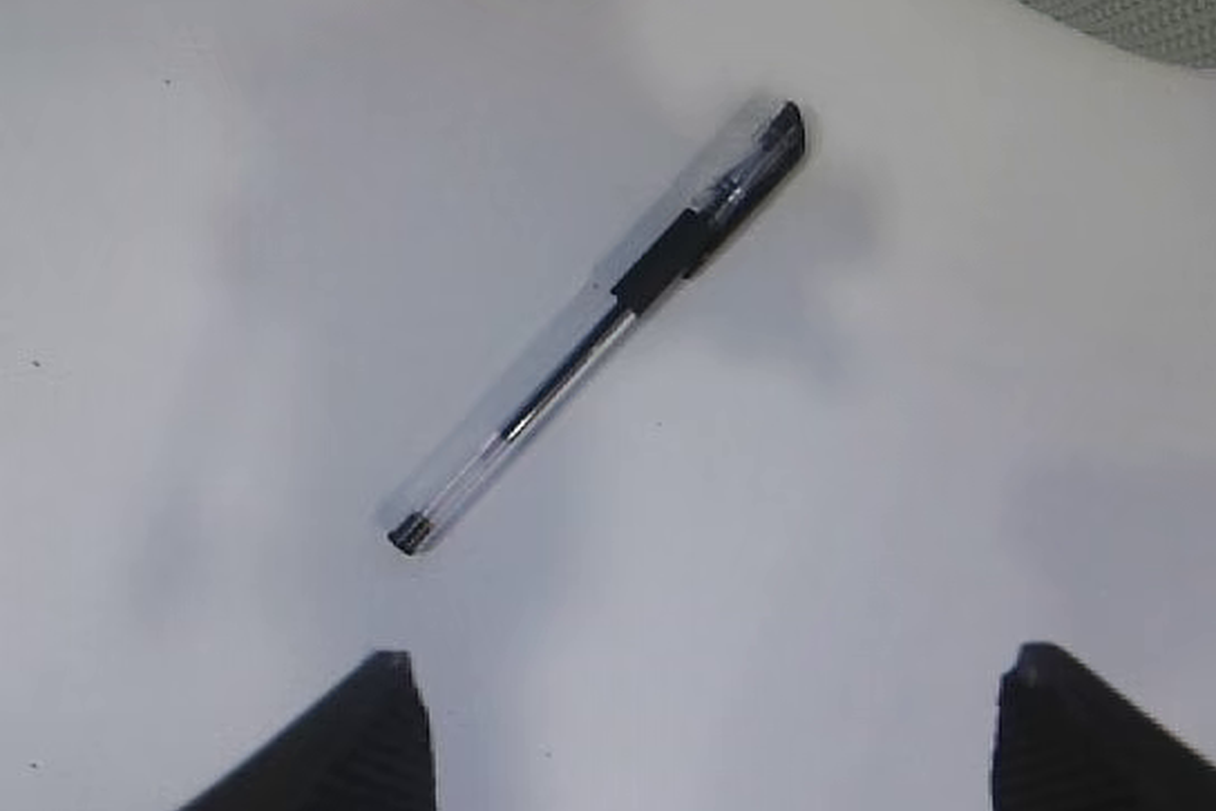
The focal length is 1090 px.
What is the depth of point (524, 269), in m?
0.281
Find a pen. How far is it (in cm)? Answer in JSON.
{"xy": [747, 161], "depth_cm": 28.2}
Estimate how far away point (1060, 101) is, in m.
0.299
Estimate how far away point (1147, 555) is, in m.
0.304
